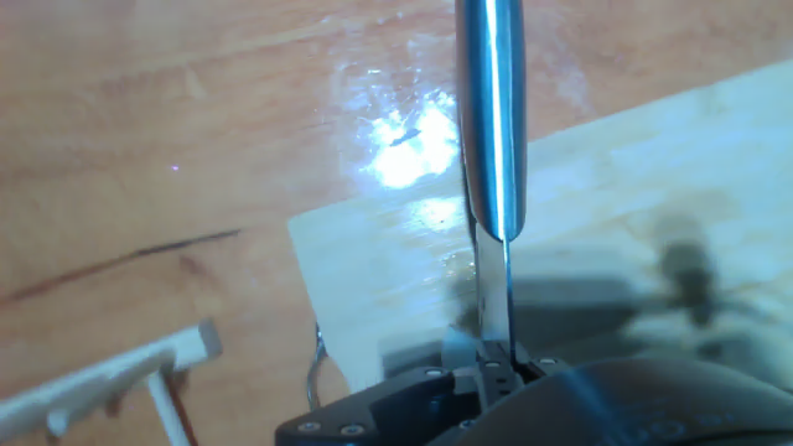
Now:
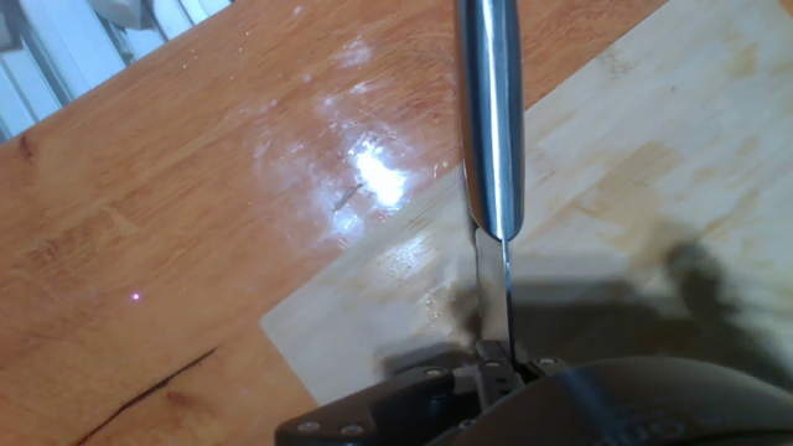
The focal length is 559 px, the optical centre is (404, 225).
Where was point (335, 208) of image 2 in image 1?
[392, 143]
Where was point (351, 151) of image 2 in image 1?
[426, 96]
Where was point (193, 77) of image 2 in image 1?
out of view
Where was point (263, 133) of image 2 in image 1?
[352, 48]
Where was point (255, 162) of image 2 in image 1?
[335, 73]
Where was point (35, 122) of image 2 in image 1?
out of view
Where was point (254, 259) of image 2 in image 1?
[302, 163]
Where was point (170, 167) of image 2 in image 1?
[255, 49]
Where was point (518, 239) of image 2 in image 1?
[554, 234]
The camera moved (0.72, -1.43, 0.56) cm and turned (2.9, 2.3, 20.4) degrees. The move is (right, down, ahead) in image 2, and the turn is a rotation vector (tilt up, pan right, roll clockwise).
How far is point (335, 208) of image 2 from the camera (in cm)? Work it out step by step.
In image 1: (392, 143)
Lens distortion: small
With the camera's turn undone = (392, 143) rotated by (-2.9, -2.3, -20.4) degrees = (347, 184)
Parallax in y = 184 - 208 = -24 px
Pixels from centre = 184 - 225 = -41 px
Depth = (focal length * move down - pixels from centre * move ahead) / parallax = (559 * (-1.43) - (-41) * 0.56) / (-24) = (-799.37 - (-22.96)) / (-24) = -776.41 / (-24) = 32.4 cm
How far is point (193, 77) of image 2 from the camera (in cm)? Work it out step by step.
In image 1: out of view, so can't triangulate
Depth by eye ~ 32.9 cm
